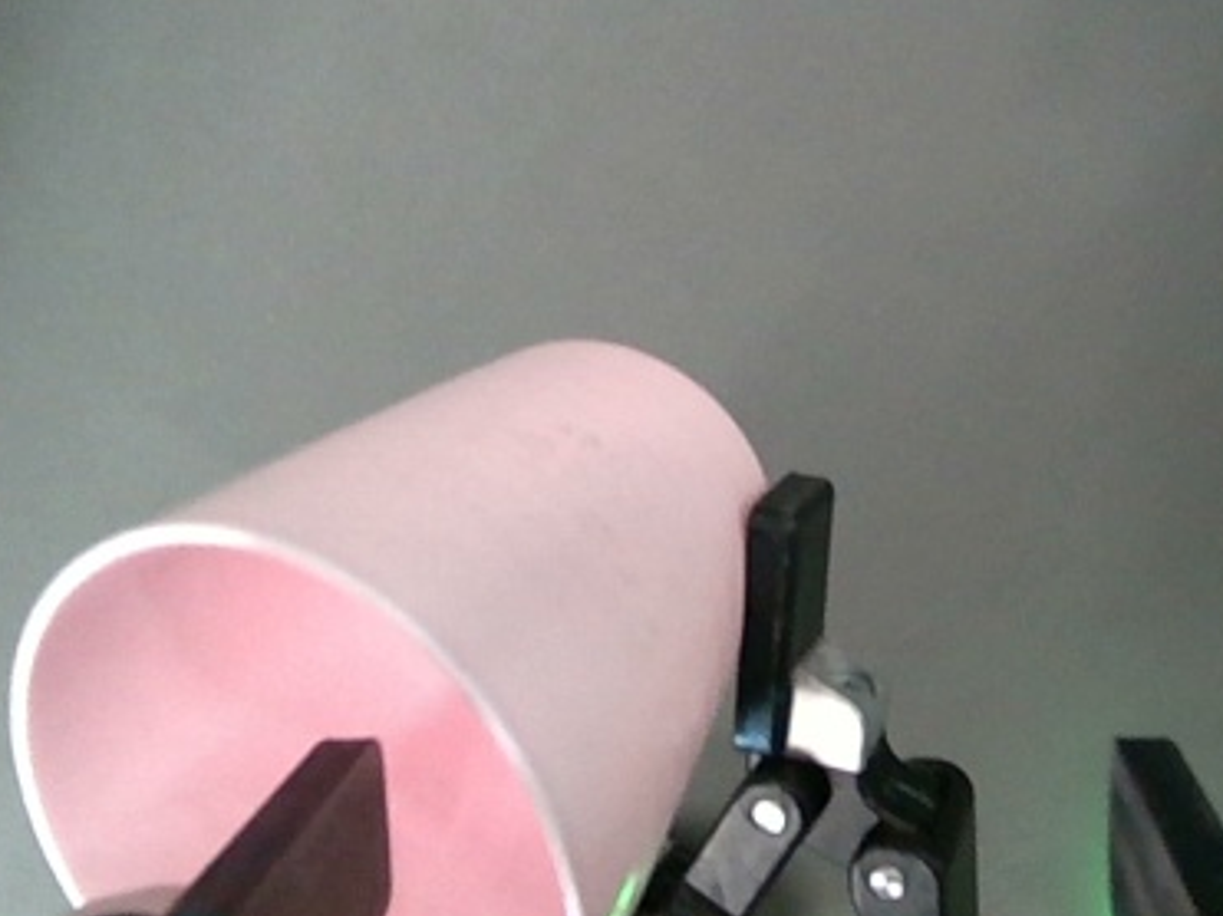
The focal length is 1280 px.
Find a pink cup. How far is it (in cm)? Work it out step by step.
Position in the image: (486, 581)
Endpoints: (80, 559), (671, 813)
Size in pixels = sqrt((671 - 80)^2 + (813 - 559)^2) = 643 px
True size: about 7.7 cm
Distance = focal length * true size / size in pixels = 1280 * 7.7 / 643 = 15.3 cm
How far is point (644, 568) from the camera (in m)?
0.162
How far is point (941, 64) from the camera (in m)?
0.504
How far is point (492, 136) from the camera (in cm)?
53.9
